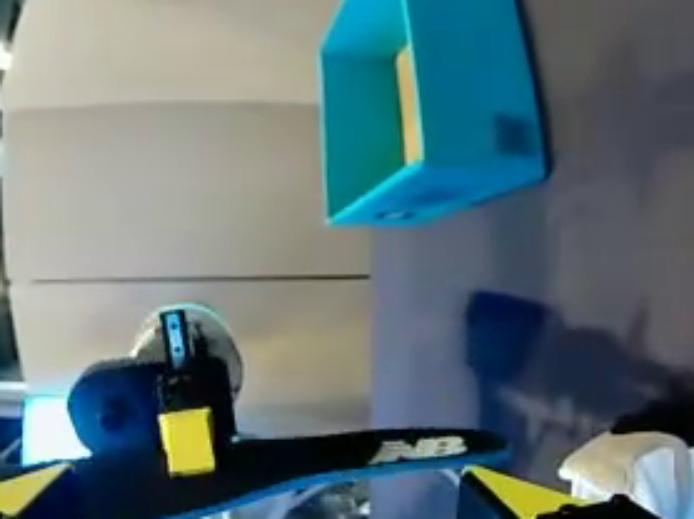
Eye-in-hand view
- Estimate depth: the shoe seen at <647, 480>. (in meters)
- I'd estimate 0.262 meters.
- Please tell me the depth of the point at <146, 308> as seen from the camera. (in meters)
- Estimated at 1.916 meters.
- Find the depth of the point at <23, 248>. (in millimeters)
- Depth: 1748 millimeters.
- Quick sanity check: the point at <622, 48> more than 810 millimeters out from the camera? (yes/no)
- no
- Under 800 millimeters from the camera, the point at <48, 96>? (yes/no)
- no
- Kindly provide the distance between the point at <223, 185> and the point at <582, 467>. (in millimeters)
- I get 1765 millimeters.
